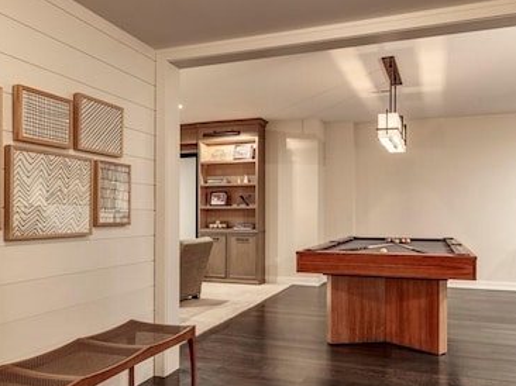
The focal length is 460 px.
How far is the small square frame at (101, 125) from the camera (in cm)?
270.3
